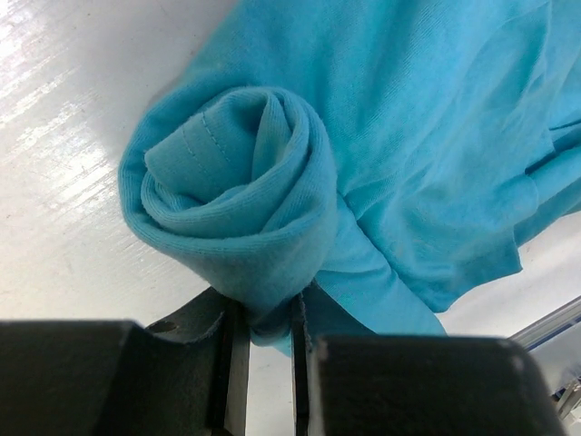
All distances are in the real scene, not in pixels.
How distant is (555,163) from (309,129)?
164mm

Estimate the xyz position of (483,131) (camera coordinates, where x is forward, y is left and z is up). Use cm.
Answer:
(15.8, -8.7, 4.0)

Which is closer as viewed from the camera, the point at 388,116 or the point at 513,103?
the point at 388,116

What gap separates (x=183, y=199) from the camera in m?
0.107

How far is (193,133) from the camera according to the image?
3.98 inches

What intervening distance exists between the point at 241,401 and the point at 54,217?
0.292 feet

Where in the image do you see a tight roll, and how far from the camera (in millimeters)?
(237, 201), 97 millimeters

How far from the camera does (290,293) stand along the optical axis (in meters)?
0.108

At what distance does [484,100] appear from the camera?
145mm

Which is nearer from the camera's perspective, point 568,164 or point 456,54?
point 456,54

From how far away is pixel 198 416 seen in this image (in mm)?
61

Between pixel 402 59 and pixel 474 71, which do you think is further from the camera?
pixel 474 71

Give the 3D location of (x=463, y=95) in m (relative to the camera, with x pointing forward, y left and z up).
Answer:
(0.136, -0.067, 0.048)

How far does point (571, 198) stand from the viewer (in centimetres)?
21.4

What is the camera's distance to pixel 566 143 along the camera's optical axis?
18.9 cm

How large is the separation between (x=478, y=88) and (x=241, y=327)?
125mm

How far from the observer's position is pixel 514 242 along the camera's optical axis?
223mm

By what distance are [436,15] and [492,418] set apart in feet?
0.368
